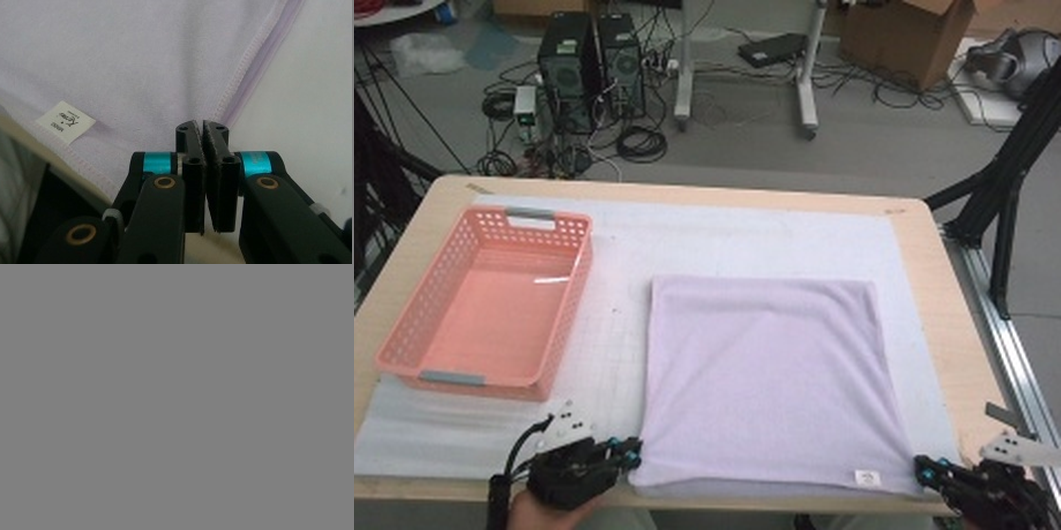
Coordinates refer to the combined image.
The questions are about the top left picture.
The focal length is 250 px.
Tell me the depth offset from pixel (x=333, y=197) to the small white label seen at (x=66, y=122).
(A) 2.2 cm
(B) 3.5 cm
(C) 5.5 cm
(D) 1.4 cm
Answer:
C
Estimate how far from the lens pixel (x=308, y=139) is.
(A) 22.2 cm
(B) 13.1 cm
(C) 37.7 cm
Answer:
B
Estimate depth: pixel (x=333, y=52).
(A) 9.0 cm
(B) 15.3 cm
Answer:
B
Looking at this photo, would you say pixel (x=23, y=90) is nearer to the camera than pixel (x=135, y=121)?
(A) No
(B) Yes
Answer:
A
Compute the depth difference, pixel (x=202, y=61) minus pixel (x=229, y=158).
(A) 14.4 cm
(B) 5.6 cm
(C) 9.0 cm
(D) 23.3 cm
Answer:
C
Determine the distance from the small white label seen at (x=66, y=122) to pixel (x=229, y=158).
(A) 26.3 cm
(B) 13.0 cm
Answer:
B
